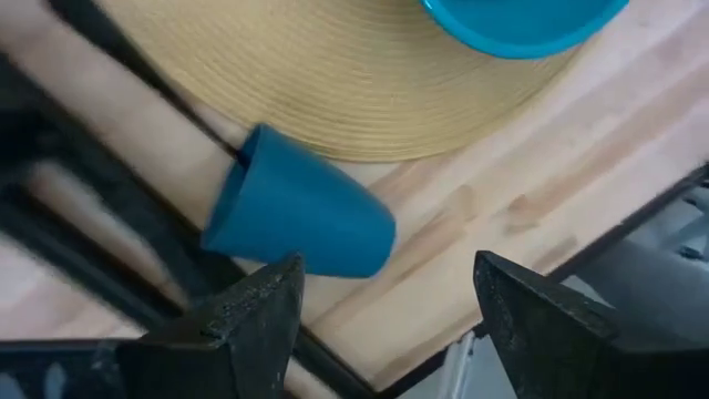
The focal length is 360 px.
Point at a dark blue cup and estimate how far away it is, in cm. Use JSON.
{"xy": [294, 206], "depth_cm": 18.8}
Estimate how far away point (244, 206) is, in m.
0.172
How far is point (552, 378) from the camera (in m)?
0.071
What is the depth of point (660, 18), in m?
0.266
